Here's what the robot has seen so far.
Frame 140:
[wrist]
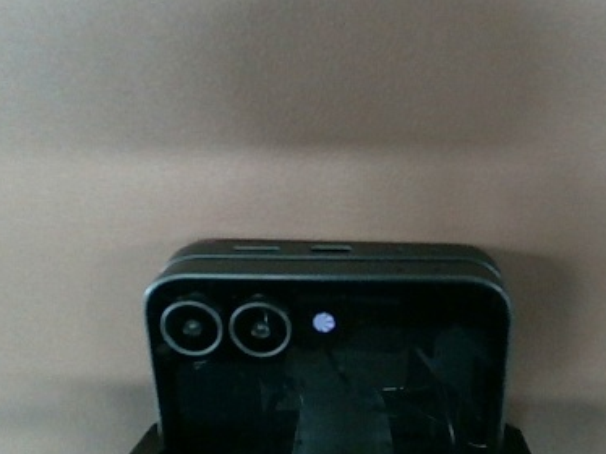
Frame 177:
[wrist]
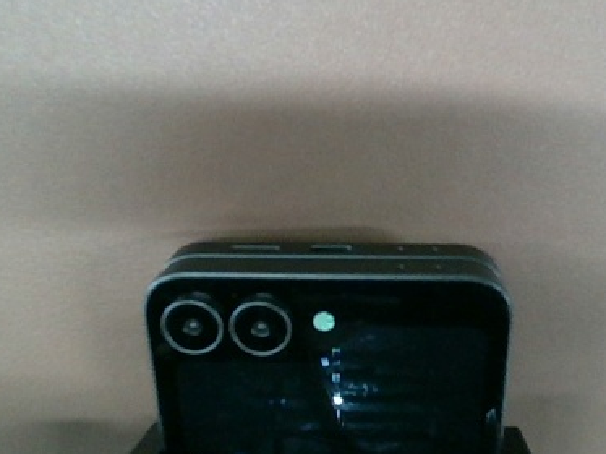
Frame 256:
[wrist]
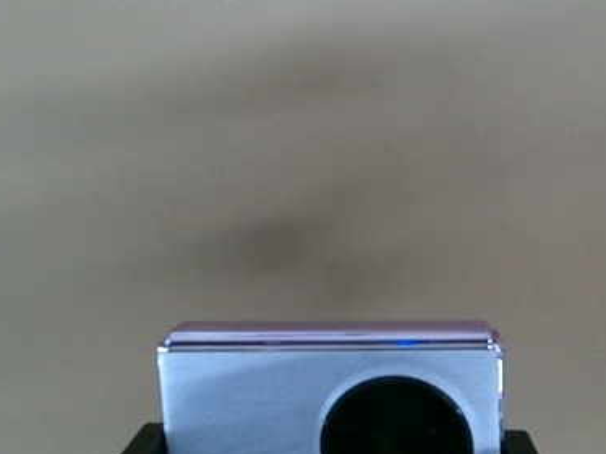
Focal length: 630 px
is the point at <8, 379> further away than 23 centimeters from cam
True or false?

true

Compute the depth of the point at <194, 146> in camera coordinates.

around 32.7 centimeters

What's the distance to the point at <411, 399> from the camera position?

around 12.9 centimeters

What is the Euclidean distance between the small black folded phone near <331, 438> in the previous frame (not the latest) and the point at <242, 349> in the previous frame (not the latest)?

around 2.8 centimeters

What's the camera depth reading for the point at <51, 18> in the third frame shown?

around 30.7 centimeters

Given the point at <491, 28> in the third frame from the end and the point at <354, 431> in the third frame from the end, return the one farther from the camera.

the point at <354, 431> in the third frame from the end

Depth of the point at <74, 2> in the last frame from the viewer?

around 30.3 centimeters

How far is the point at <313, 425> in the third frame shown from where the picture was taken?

around 13.6 centimeters

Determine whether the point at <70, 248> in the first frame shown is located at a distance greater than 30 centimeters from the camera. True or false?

false

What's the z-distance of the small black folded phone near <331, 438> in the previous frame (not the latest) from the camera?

around 13.5 centimeters

